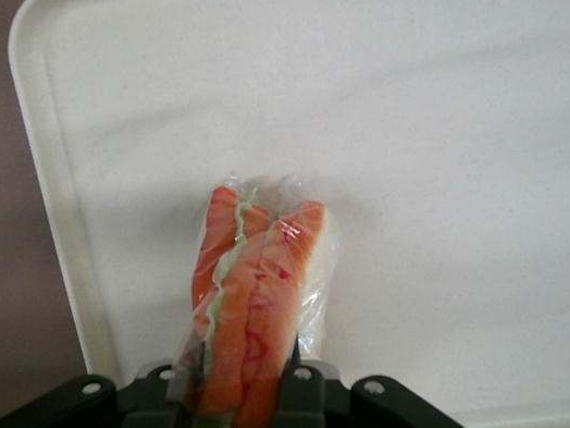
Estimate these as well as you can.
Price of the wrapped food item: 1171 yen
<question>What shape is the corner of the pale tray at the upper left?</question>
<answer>The corner is rounded.</answer>
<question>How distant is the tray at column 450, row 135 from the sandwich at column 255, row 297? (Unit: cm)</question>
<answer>13.0 centimeters.</answer>
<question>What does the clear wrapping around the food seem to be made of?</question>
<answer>Thin clear plastic</answer>
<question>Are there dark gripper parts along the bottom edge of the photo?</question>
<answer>Yes, there are.</answer>
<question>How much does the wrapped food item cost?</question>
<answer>1171 yen</answer>
